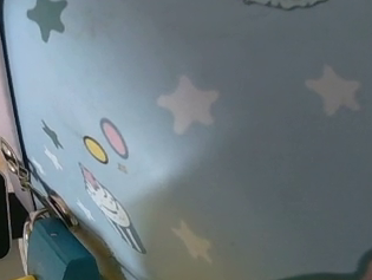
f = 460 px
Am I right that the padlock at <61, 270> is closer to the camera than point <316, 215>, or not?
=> No
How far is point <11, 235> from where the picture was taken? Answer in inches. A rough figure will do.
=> Roughly 8 inches.
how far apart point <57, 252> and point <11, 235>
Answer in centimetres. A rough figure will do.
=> 10 centimetres
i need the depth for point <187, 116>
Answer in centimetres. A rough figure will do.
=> 6 centimetres.
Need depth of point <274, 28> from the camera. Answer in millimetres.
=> The camera is 63 millimetres from point <274, 28>.
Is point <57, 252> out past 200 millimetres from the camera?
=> No
